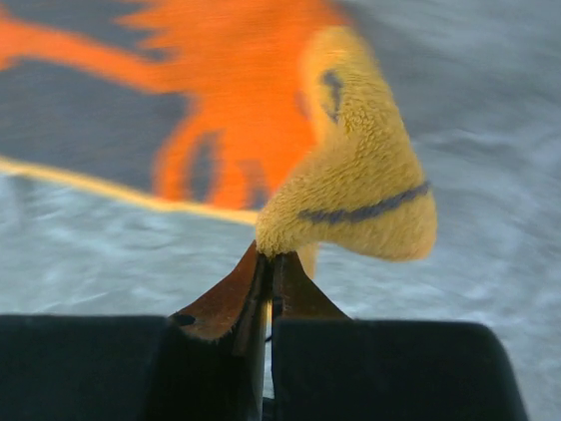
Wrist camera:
Of the two, the spot at pixel 293,10 and the spot at pixel 127,365, which one is farther back? spot at pixel 293,10
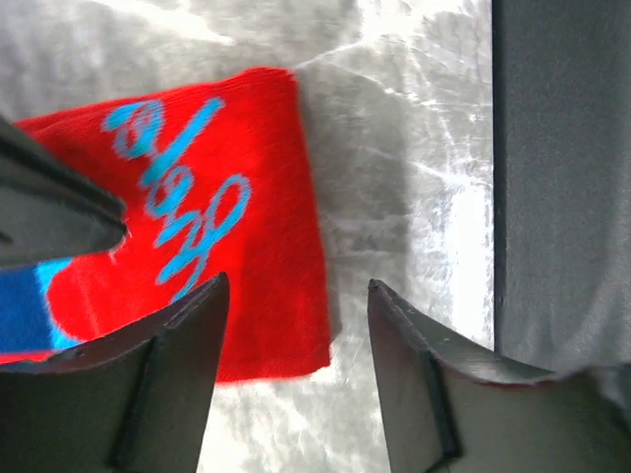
Of the two, the spot at pixel 112,242 and the spot at pixel 328,126, which one is farther back? spot at pixel 328,126
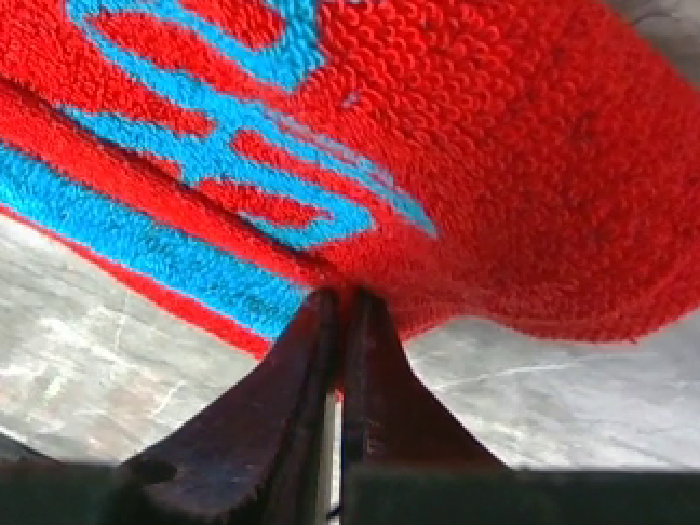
Of the two, the spot at pixel 431,24 and the spot at pixel 279,180, which one is farther back? spot at pixel 279,180
